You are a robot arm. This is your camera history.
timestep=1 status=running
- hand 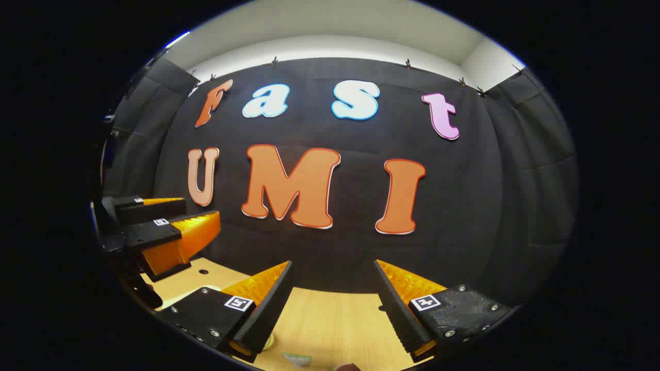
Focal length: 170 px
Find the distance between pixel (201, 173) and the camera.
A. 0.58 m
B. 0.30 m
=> A
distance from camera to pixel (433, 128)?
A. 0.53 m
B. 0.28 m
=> A
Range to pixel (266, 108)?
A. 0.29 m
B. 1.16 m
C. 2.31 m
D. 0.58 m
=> D
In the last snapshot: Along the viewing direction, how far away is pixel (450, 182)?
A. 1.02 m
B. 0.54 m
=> B
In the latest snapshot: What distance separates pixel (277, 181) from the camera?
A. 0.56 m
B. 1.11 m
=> A
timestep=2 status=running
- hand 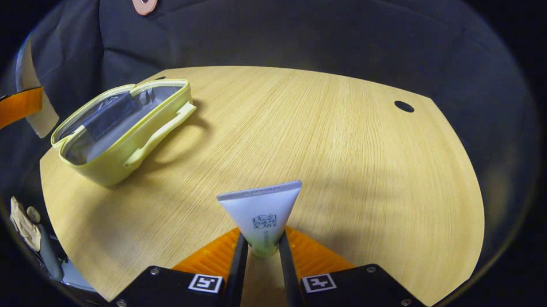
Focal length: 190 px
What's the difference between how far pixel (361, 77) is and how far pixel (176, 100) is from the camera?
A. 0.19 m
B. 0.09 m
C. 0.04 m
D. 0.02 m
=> A
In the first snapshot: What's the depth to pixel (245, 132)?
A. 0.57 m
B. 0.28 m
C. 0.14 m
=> A
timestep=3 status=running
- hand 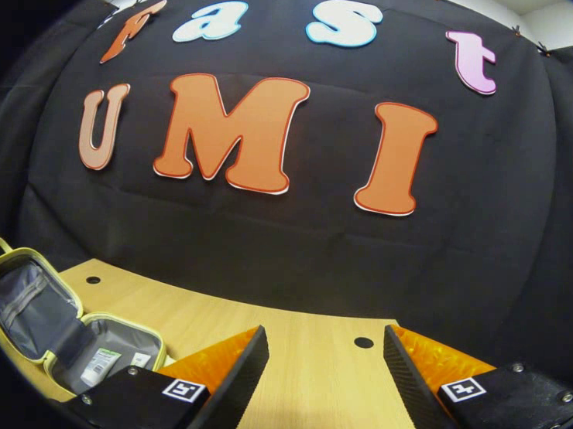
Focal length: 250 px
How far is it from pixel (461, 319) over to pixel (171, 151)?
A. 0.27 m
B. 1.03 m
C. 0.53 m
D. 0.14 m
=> B
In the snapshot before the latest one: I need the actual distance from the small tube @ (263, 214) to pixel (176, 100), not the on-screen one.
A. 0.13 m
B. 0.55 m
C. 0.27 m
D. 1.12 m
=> C
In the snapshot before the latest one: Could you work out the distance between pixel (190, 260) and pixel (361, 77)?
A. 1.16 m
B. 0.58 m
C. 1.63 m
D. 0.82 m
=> B
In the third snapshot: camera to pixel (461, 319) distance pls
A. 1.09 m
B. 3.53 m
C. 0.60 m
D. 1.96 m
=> C
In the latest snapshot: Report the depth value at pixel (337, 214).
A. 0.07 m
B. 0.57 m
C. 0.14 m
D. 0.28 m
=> B
